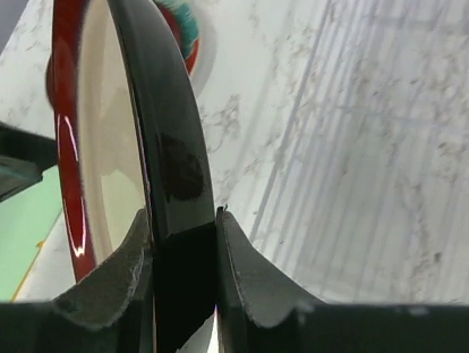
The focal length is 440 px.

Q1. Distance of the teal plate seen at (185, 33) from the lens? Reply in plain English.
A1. The teal plate seen at (185, 33) sits 0.557 metres from the camera.

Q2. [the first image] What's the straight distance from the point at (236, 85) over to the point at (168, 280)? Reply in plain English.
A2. The vector from the point at (236, 85) to the point at (168, 280) has a length of 0.464 metres.

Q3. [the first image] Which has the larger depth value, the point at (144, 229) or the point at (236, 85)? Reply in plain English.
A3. Given the point at (144, 229) and the point at (236, 85), the farther one from the lens is the point at (236, 85).

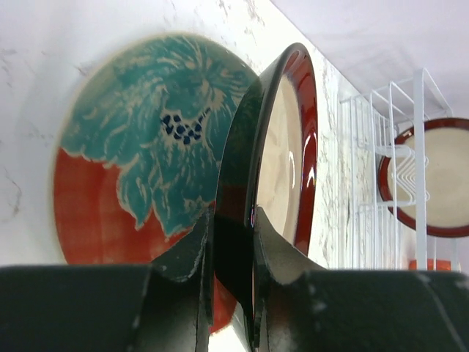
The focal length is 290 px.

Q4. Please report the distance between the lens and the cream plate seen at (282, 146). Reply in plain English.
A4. From the viewpoint of this photo, the cream plate seen at (282, 146) is 0.224 metres away.

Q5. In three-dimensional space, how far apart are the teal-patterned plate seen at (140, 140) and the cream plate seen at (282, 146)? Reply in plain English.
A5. The straight-line distance between the teal-patterned plate seen at (140, 140) and the cream plate seen at (282, 146) is 0.105 metres.

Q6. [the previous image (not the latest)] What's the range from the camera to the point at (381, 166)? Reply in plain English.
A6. From the lens, the point at (381, 166) is about 0.474 metres away.

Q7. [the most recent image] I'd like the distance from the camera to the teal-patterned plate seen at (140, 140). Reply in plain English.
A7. Judging by eye, the teal-patterned plate seen at (140, 140) is 0.185 metres from the camera.

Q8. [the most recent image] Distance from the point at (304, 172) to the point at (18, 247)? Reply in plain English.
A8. Going straight from the point at (18, 247) to the point at (304, 172) covers 0.221 metres.

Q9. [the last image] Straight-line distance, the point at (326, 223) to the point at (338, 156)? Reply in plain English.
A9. A straight line from the point at (326, 223) to the point at (338, 156) would be 0.107 metres long.

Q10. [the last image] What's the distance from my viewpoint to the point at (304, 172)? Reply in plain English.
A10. From the lens, the point at (304, 172) is about 0.273 metres away.

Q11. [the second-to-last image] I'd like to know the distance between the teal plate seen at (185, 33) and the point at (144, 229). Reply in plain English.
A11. The Euclidean distance from the teal plate seen at (185, 33) to the point at (144, 229) measures 0.481 metres.

